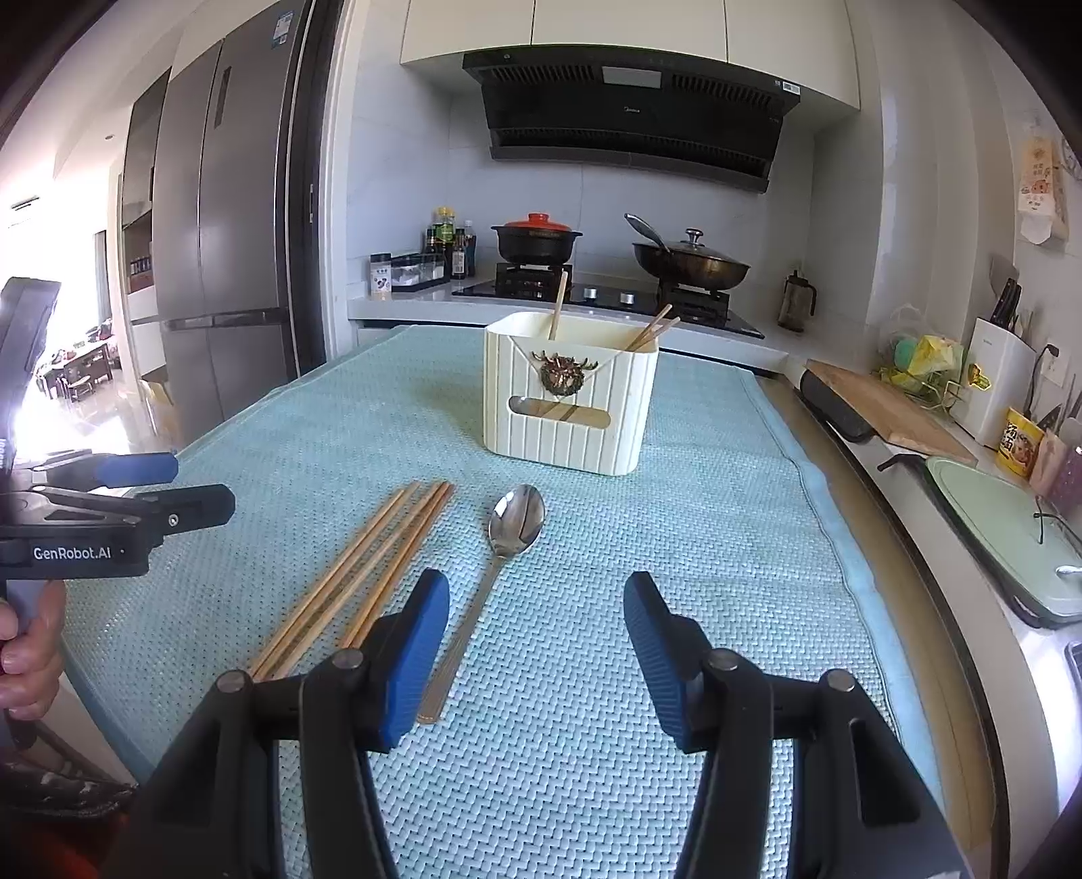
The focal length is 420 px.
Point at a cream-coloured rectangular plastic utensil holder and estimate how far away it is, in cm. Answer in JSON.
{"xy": [592, 429], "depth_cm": 37.3}
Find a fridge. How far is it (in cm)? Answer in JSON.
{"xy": [230, 254], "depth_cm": 82.2}
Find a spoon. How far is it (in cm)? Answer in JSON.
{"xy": [516, 520], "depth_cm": 30.6}
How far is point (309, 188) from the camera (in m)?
0.682
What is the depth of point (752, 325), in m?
0.966
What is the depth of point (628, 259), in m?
1.206
